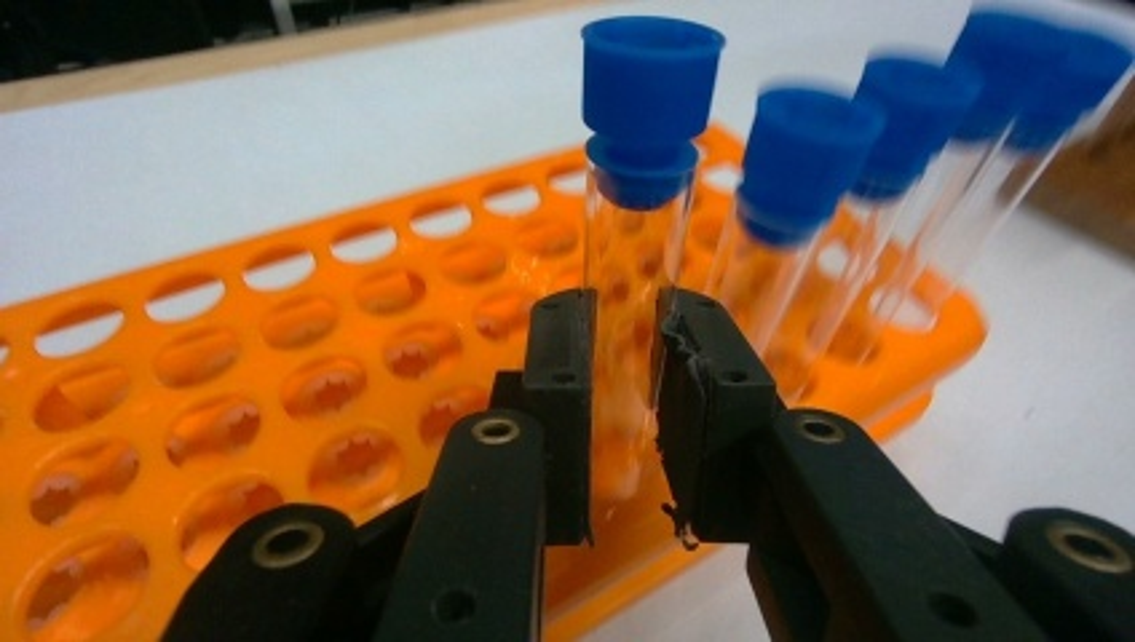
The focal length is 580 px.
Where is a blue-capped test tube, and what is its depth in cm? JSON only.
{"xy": [1069, 86], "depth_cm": 9.8}
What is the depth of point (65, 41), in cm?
151.7
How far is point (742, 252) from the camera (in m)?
0.085
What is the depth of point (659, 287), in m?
0.081
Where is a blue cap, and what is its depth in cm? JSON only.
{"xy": [817, 127], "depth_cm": 7.4}
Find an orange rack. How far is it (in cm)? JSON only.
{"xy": [250, 378], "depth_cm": 12.9}
